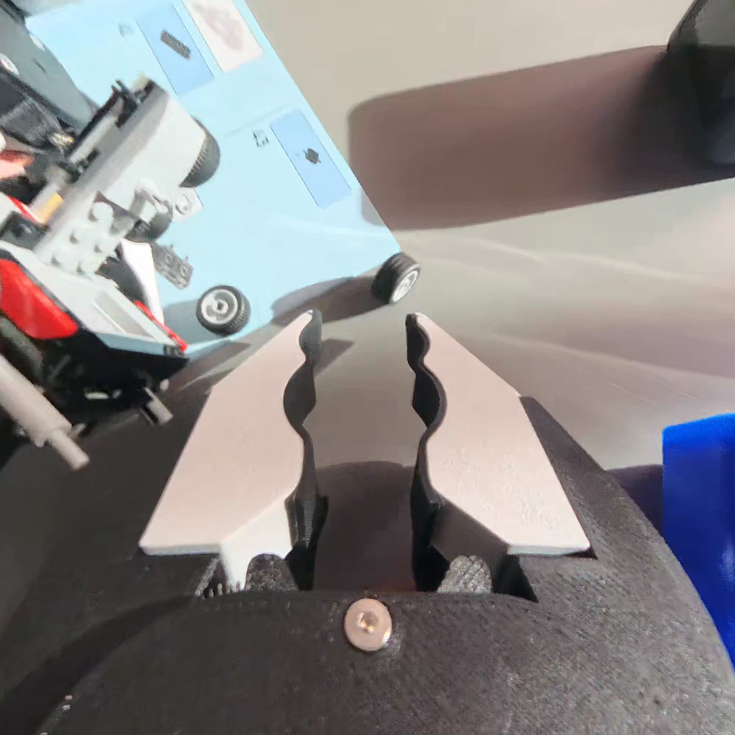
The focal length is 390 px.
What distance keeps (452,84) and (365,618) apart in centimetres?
22.3

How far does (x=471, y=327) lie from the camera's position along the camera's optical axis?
163 mm

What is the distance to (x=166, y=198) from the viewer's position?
4.57 inches

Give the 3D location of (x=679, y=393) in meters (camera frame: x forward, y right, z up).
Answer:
(0.154, 0.122, -0.010)

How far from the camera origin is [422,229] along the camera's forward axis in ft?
0.57

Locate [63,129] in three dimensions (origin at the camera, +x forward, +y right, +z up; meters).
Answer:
(0.146, -0.115, 0.090)

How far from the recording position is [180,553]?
63 millimetres

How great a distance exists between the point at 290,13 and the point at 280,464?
0.24 meters

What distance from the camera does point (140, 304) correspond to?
0.13m

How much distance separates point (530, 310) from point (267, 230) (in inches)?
4.75

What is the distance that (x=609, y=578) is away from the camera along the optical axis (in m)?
0.06

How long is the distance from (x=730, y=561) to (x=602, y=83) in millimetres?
205

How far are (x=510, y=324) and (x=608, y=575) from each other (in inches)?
4.53

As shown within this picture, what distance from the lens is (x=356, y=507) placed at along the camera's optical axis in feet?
0.50

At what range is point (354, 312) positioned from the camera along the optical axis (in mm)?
167

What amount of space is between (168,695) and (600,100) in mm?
252

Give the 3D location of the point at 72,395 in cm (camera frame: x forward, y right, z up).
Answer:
(9.8, -7.3, -0.7)

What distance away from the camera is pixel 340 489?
15.3 cm
